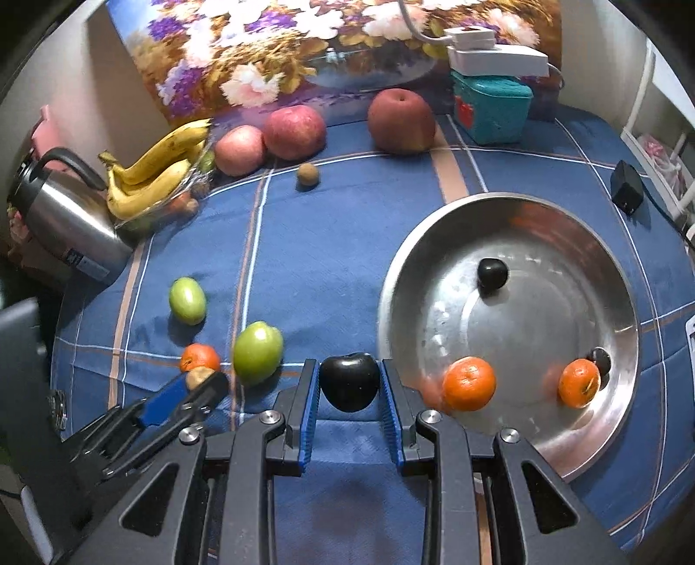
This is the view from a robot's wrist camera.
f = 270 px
What's the depth of the spot at (415, 396) in this frame in cm? Reply in plain English.
Answer:
Somewhere near 9.3 centimetres.
What's the depth of the spot at (397, 170) in this frame in cm? Reply in plain English.
Answer:
Somewhere near 25.1 centimetres.
What's the depth of the spot at (231, 176) in this frame in cm? Reply in plain English.
Answer:
Somewhere near 31.3 centimetres.
